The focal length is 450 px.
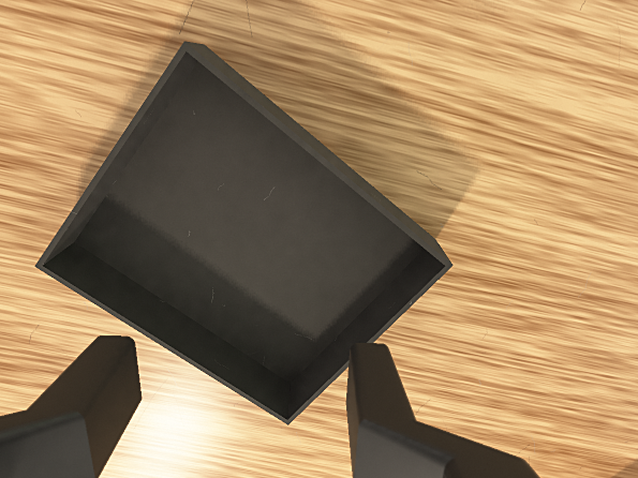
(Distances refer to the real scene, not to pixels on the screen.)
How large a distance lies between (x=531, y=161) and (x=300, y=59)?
0.326 feet

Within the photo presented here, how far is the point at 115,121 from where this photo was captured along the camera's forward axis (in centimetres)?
17.3

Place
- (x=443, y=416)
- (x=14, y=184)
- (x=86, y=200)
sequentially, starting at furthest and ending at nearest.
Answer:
(x=443, y=416), (x=14, y=184), (x=86, y=200)

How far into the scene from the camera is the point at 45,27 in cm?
16.1

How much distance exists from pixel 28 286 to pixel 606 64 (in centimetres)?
25.3

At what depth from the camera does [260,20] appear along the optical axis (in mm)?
160

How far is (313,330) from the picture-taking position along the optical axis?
20.4 cm

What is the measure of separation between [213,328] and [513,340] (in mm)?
140

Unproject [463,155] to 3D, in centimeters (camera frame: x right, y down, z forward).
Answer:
(5.8, -3.3, 17.8)

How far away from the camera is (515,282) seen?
7.84 inches

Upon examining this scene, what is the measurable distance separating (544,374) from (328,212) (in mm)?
136

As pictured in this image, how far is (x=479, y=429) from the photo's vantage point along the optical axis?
9.06 inches

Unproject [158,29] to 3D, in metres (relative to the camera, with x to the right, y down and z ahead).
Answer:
(-0.058, -0.075, 0.161)

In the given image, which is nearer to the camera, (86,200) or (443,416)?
(86,200)

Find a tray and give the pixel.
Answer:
(240,239)

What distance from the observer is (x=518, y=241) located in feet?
0.63

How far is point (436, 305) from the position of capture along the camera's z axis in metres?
0.20

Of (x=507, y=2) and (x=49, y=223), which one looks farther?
(x=49, y=223)
